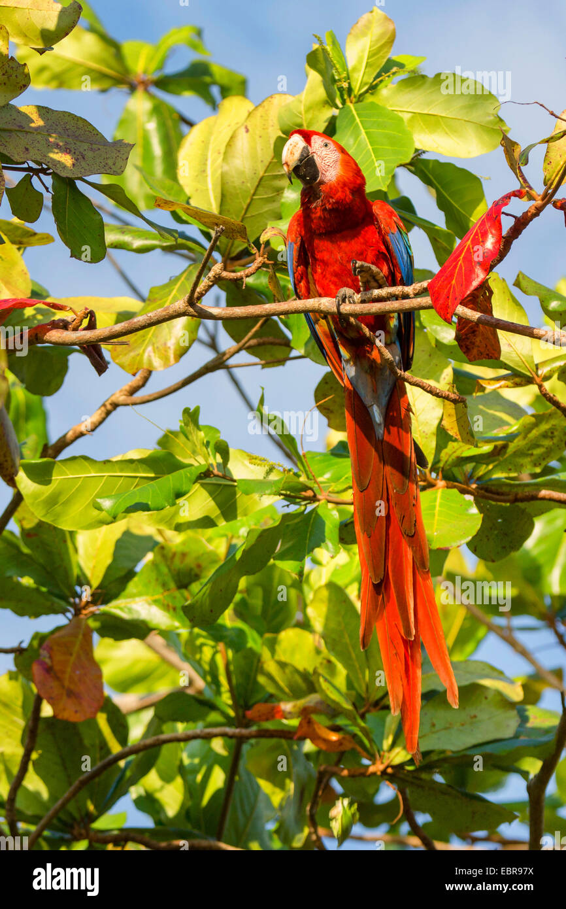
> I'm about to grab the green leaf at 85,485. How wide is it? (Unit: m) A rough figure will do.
Something like 0.10m.
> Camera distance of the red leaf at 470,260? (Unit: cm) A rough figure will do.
It's about 130cm away.
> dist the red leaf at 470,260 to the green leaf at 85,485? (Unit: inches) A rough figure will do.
Approximately 27in.
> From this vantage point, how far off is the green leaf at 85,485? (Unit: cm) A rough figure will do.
It's roughly 170cm from the lens.
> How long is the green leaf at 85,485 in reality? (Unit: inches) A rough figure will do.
Around 9in, longest side.
